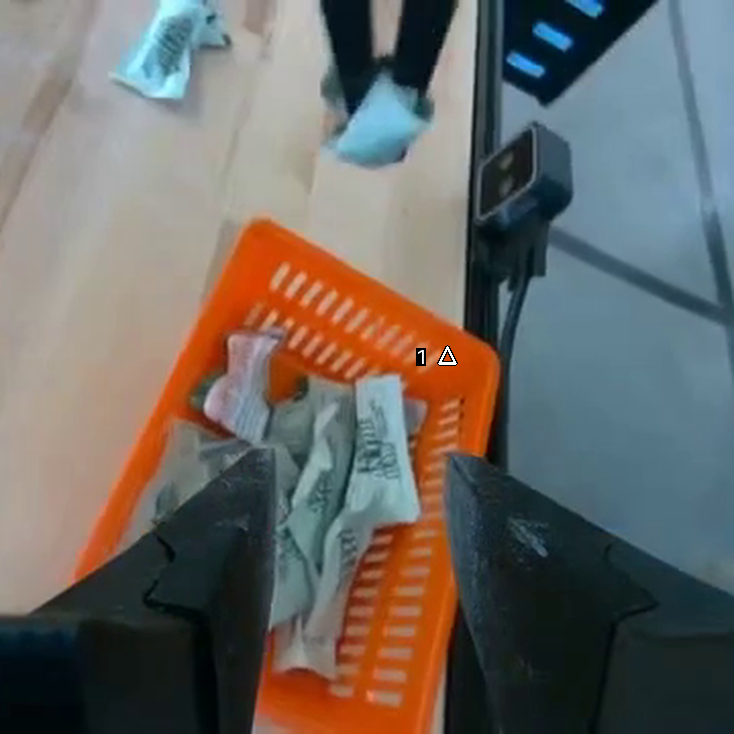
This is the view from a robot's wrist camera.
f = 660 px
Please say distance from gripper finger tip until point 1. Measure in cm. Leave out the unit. 15.4
